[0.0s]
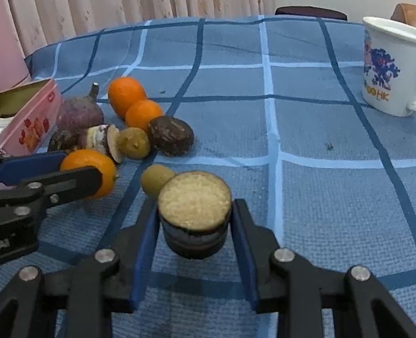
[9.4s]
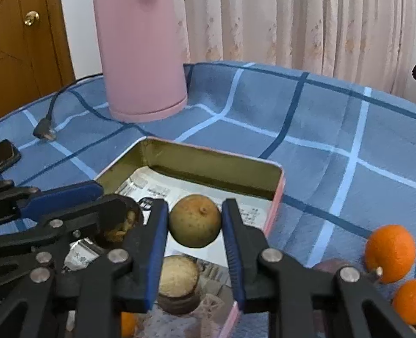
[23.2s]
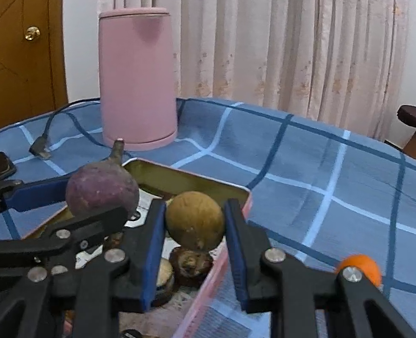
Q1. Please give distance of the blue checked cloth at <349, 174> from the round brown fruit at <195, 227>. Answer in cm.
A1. about 31.3cm

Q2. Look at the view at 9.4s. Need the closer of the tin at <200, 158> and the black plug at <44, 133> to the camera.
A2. the tin

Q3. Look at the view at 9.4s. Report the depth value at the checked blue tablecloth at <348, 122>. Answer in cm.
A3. about 31.4cm

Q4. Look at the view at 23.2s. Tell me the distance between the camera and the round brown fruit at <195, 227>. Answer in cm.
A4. about 10.8cm

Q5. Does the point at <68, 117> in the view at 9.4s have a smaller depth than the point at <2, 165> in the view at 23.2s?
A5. no

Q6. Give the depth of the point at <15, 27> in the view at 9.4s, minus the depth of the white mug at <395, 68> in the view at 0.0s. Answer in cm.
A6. 49.3cm

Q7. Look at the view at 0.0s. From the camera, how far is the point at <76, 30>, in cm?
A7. about 100.3cm

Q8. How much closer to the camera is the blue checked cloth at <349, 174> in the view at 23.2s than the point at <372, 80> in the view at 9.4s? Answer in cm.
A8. 131.3cm

